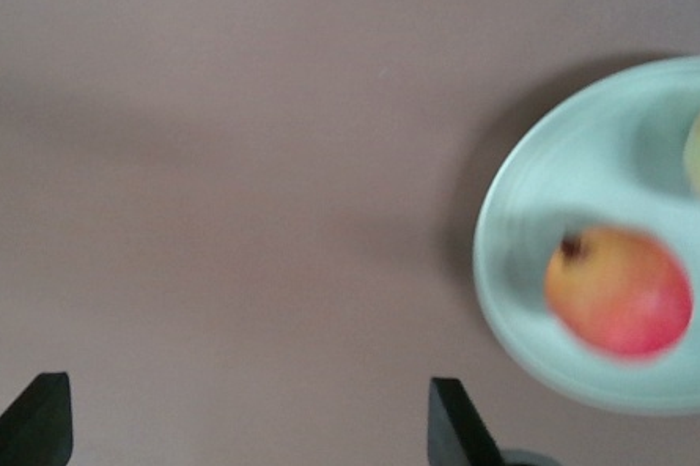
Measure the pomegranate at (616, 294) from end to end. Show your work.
Physical size ≈ 7.1 cm
Edge pixels: (575, 336), (664, 247)
Size in the image = √((664 - 575)² + (336 - 247)²) = 126 px
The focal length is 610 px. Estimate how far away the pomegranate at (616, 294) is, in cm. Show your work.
Depth = focal length × physical size / size in the image = 610 × 7.1 / 126 = 34.4 cm
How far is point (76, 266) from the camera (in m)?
0.457
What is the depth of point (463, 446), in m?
0.117
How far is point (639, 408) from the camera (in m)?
0.426
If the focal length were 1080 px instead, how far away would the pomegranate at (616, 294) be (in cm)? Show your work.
Depth = focal length × physical size / size in the image = 1080 × 7.1 / 126 = 60.9 cm
